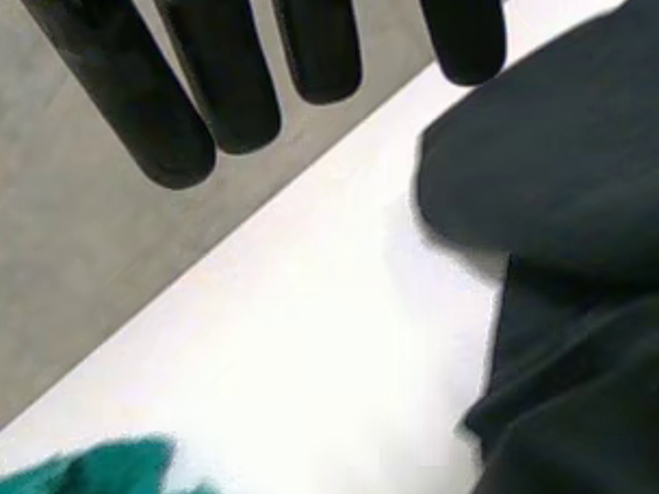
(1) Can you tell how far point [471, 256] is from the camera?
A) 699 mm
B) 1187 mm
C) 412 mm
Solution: C
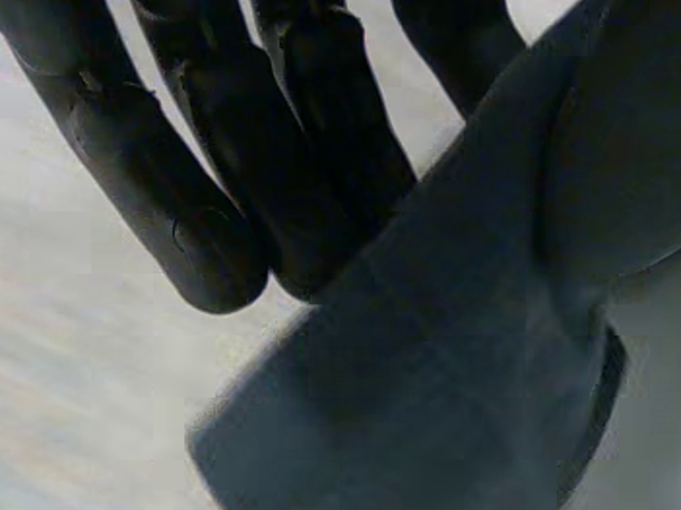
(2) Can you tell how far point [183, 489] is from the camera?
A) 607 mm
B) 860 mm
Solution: A
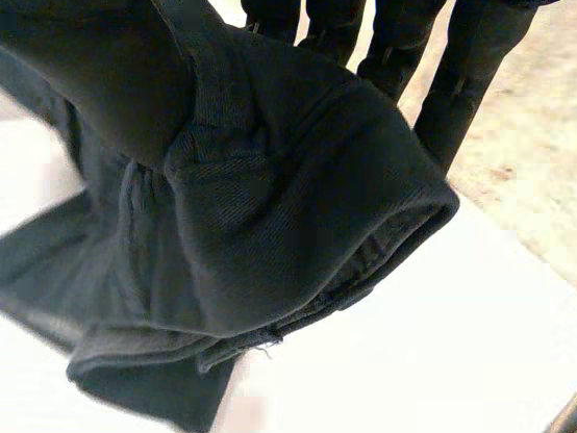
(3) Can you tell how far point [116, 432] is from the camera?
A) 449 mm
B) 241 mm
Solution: B
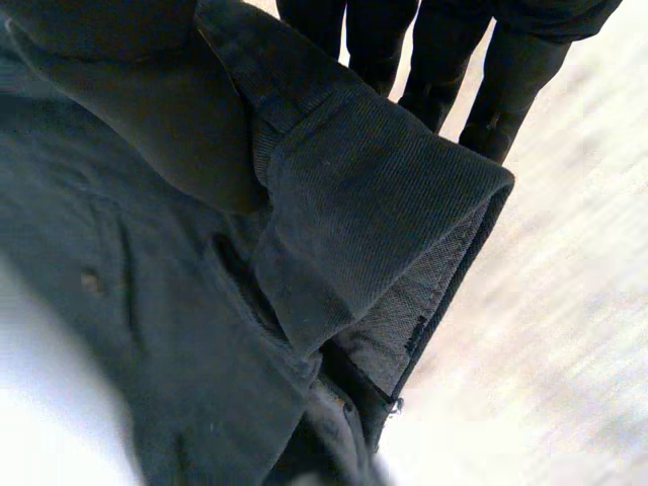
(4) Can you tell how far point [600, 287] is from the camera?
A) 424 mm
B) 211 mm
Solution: A
